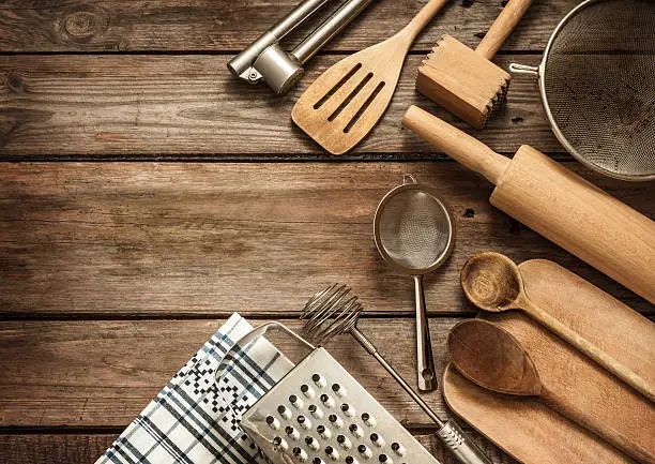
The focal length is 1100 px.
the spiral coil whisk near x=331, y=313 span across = 56 millimetres
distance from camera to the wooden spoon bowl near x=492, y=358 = 972 millimetres
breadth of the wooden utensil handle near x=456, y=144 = 25 millimetres
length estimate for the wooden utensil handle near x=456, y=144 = 102 millimetres
